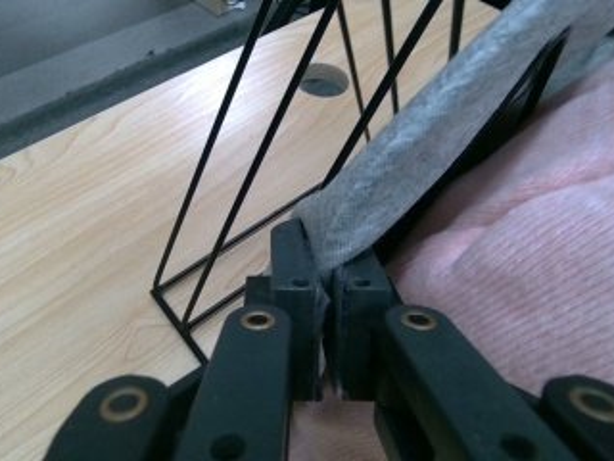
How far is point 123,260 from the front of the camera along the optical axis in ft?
0.826

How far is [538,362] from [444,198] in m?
0.054

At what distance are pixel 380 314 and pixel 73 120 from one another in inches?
49.91

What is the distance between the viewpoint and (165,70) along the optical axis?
4.179ft

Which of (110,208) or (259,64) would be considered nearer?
(110,208)

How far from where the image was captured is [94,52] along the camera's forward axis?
1.279 m

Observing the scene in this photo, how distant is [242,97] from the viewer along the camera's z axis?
352mm

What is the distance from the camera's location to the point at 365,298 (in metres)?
0.079

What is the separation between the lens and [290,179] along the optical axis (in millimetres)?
305

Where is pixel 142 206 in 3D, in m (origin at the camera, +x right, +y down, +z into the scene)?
(-0.113, -0.016, 0.277)

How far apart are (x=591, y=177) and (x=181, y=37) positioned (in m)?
1.516

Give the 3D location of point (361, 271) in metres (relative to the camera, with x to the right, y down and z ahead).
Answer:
(0.011, 0.008, 0.087)

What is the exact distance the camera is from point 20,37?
4.210 feet

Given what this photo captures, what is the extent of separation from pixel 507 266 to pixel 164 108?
0.310 m

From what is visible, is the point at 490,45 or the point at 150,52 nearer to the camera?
the point at 490,45

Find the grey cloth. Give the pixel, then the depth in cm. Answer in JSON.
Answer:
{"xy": [430, 145], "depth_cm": 8.8}

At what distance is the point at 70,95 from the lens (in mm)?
1159

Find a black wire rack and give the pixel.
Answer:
[248,181]

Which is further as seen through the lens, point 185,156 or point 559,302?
point 185,156
